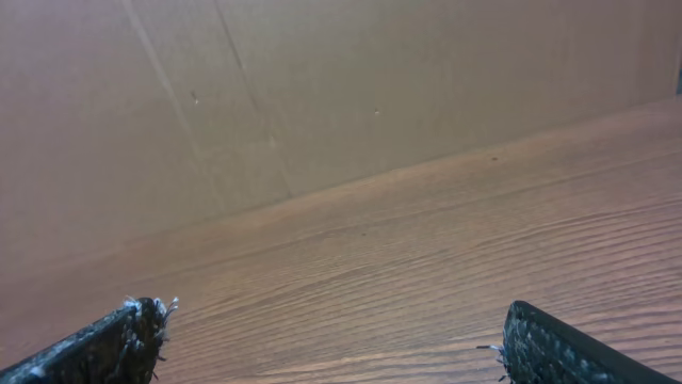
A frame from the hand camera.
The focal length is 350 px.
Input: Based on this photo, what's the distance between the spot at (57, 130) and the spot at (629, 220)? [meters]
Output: 0.872 m
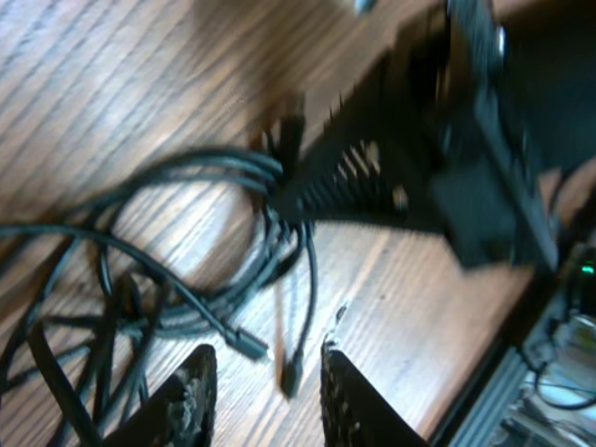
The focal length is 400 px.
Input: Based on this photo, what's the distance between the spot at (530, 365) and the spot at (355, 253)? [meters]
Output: 0.263 m
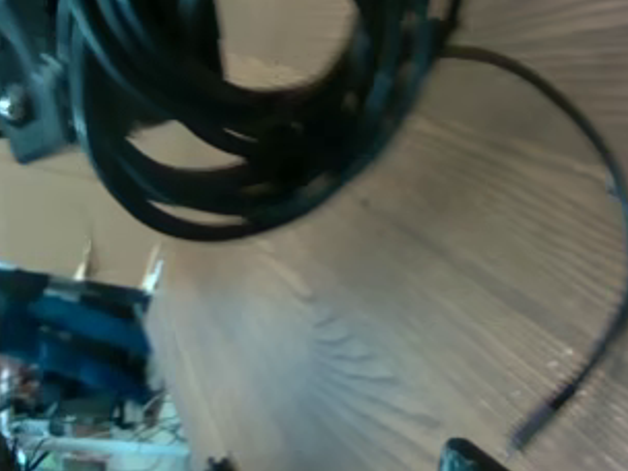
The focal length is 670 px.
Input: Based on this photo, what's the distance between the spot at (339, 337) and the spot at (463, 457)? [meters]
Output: 0.418 m
